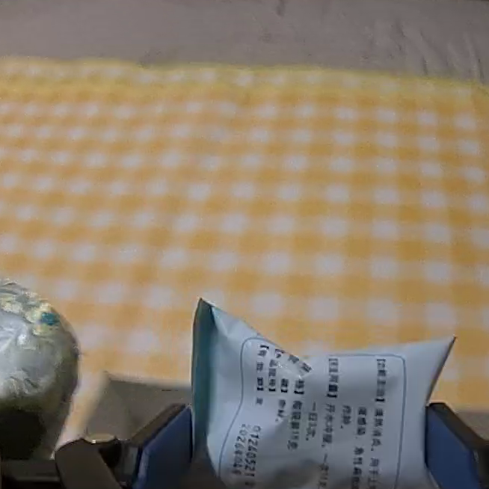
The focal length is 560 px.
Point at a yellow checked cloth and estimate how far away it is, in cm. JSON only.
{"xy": [342, 211], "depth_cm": 44.2}
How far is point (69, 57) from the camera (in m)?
0.633
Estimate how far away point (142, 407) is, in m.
0.301
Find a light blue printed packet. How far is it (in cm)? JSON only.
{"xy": [313, 443], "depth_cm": 12.3}
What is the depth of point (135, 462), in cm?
10.0
